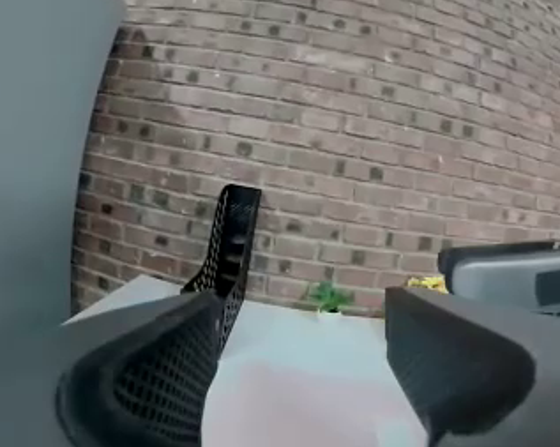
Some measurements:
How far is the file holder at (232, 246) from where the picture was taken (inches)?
28.0in

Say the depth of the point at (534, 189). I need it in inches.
26.7in

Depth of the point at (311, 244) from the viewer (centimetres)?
71.7cm

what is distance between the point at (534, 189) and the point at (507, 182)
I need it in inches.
5.3in

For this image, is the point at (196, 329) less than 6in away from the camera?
yep

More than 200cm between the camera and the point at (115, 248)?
nope

